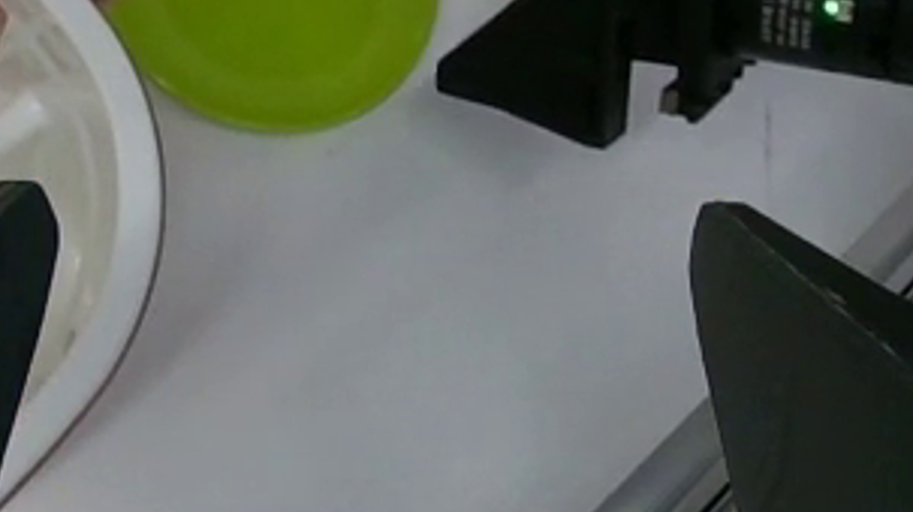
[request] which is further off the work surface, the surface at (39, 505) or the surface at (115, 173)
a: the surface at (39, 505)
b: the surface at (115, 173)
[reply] b
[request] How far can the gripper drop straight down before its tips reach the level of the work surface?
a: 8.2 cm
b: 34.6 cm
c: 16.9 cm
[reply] b
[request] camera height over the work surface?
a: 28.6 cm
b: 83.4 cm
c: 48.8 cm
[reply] c
